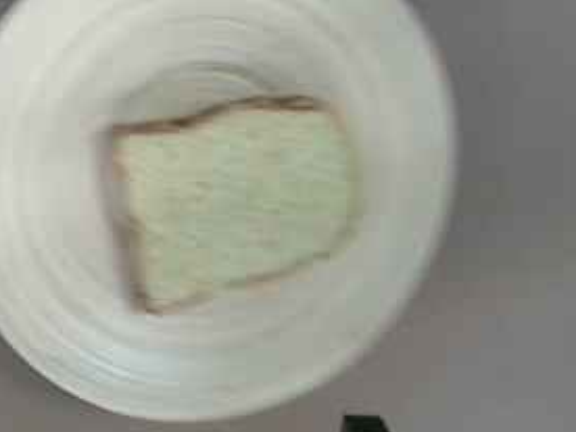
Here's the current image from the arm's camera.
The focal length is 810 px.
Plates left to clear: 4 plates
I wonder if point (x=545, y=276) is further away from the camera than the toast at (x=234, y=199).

Yes.

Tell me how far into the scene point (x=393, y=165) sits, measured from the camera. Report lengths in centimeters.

I'd say 52.9 cm.

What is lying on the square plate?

The plate is round rather than square, and there is bread lying on it.

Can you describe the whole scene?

A pale slice of bread with a brown crust lies on a round white plate. The plate sits on a plain greyish surface, and a small dark object pokes in at the bottom edge. The picture is somewhat blurred.

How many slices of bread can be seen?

One slice

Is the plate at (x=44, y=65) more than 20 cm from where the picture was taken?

Yes.

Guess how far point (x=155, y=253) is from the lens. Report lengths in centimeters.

Depth: 48.0 cm.

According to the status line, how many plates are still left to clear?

There are 4 plates left to clear.

